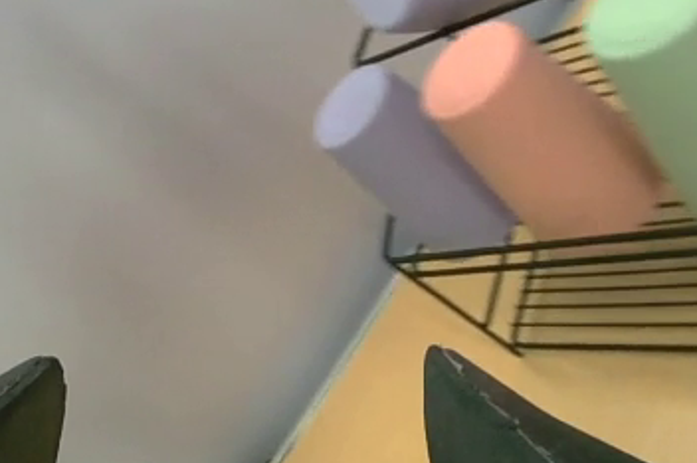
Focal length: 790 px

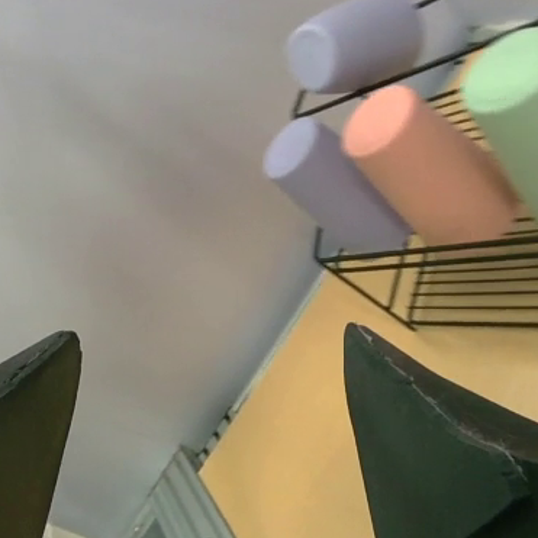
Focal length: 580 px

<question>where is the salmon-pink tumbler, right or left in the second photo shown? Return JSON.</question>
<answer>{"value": "right"}</answer>
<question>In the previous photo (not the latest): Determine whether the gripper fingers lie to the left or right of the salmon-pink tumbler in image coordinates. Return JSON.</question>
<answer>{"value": "left"}</answer>
